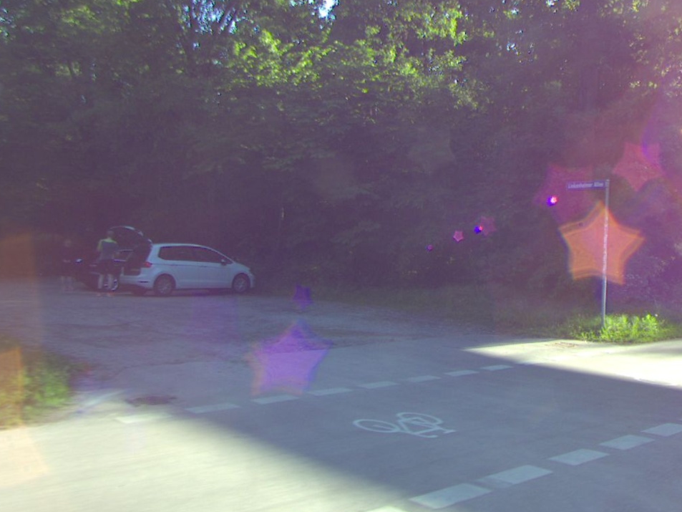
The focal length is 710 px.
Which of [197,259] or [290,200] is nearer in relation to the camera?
[197,259]

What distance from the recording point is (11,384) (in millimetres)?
7313

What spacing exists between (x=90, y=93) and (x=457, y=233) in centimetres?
1784

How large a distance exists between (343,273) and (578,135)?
8.61 meters

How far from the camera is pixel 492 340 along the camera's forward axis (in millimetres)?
11885

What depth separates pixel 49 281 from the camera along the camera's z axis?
2794 cm

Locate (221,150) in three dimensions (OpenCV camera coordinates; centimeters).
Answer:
(-368, -318, 2245)

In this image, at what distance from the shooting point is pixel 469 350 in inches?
427

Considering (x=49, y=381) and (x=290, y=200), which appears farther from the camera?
(x=290, y=200)

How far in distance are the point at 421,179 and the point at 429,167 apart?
2.13 ft

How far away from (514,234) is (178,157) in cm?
1364

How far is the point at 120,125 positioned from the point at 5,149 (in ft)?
38.1

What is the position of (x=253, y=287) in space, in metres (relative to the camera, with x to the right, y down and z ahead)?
(-2.87, 1.00, 23.94)

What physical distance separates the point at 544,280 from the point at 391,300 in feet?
15.7

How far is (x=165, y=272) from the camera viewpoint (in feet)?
71.3

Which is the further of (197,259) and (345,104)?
(197,259)

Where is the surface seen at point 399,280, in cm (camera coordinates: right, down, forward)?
(176, 69, 2095)

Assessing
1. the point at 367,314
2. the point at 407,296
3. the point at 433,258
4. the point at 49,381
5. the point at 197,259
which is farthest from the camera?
the point at 197,259

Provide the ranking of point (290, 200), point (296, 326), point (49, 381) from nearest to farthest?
point (49, 381) → point (296, 326) → point (290, 200)

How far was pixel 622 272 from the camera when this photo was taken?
52.2 feet

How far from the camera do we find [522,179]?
18172 mm

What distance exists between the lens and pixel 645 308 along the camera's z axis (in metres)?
15.4

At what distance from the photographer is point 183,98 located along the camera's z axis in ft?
88.3
